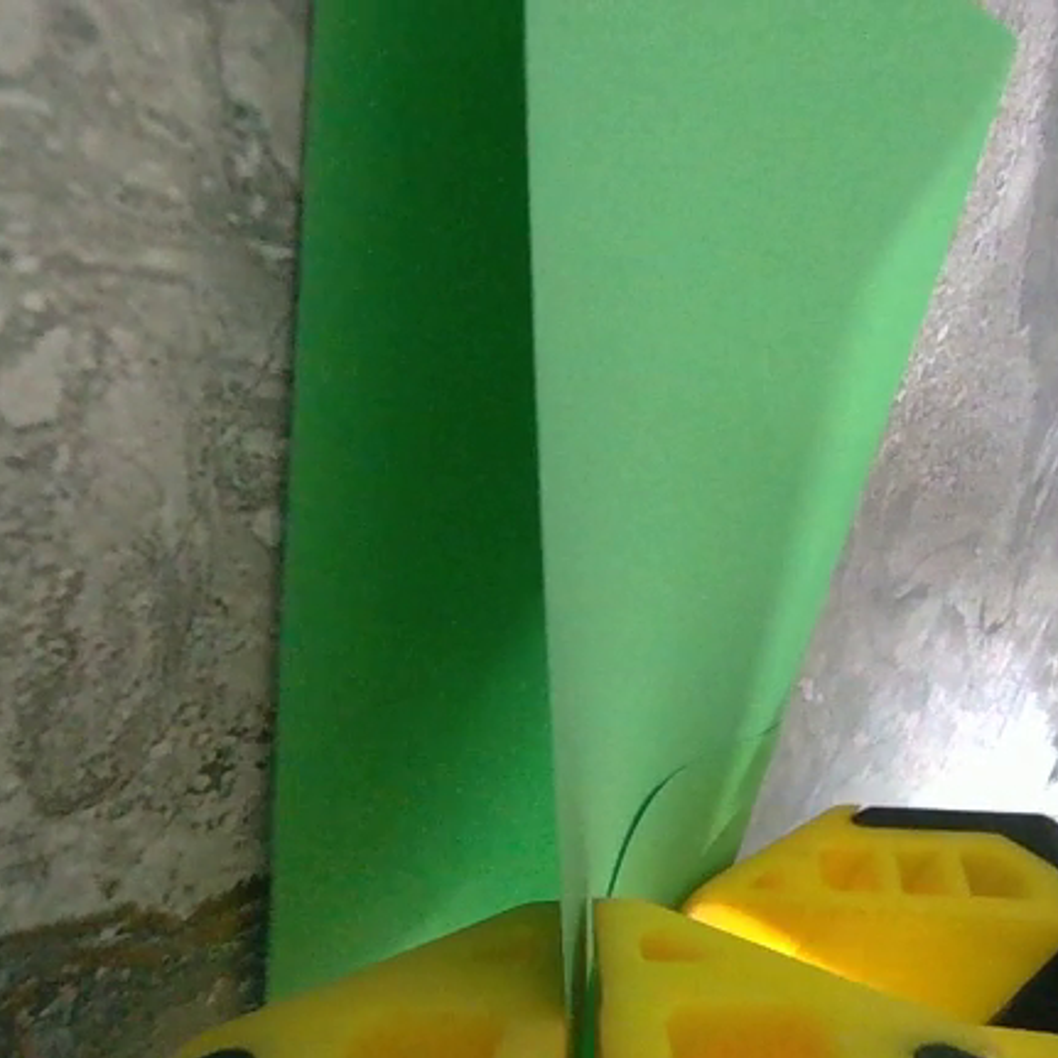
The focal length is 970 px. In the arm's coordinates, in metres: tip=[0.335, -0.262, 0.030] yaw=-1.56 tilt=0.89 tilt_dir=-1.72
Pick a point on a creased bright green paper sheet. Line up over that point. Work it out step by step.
Creased bright green paper sheet: pixel (558, 578)
Going straight down, the gripper lands at: (492, 891)
Error right in the image ≈ 0.012 m
Error up in the image ≈ 0.032 m
Image right, in the arm's axes = (cos(yaw), sin(yaw)) = (cos(-1.56), sin(-1.56)) = (0.011, -1.000)
Image up, in the arm's axes = (-sin(yaw), cos(yaw)) = (1.000, 0.011)
Move = error right * image right + error up * image up = 0.012 * (0.011, -1.000) + 0.032 * (1.000, 0.011) = (0.032, -0.012) m
Target = tip + move = (0.335, -0.262) + (0.032, -0.012) = (0.367, -0.274) m
Length of the move = sqrt(0.032^2 + (-0.012)^2) = 0.034 m
Lined up before the move (within 0.02 m)? 0.034 >= 0.02, so no
